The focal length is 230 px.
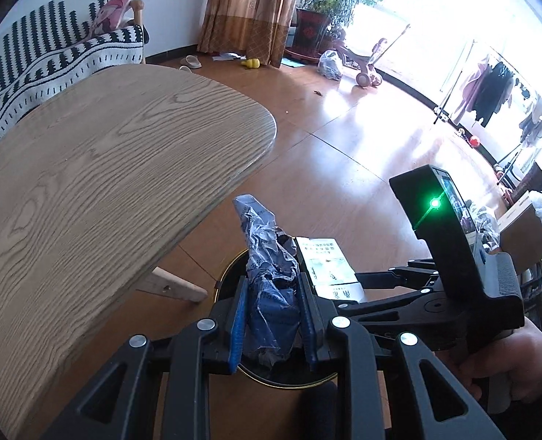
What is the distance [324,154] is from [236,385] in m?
0.92

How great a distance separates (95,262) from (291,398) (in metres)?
0.53

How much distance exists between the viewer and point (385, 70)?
2258 millimetres

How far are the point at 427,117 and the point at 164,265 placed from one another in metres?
2.70

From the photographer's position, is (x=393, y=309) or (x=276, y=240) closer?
(x=393, y=309)

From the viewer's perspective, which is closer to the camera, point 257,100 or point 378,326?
point 378,326

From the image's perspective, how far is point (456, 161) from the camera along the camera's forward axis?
1.39 m

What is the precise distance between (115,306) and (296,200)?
2.262ft

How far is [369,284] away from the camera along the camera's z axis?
0.22 meters

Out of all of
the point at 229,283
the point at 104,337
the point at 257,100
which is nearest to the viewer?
the point at 229,283

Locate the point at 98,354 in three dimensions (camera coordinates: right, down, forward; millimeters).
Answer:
(-443, 341, 370)

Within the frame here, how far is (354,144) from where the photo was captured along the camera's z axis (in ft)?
3.48

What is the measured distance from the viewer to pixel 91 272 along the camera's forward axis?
115 mm

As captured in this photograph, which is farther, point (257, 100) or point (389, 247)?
point (257, 100)

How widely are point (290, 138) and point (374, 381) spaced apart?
1023mm

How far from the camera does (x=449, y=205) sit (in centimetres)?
9.0

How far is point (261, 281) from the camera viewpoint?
11.4cm

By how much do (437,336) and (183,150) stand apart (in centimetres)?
23.8

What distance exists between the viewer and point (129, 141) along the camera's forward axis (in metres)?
0.19

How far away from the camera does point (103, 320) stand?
0.343ft

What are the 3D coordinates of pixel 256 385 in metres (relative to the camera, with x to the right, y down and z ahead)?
(-0.035, 0.392, 0.430)

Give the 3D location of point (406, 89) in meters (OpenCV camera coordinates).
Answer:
(1.791, -1.731, 2.208)

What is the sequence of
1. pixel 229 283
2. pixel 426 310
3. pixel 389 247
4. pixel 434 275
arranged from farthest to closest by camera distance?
pixel 389 247 > pixel 229 283 > pixel 434 275 > pixel 426 310
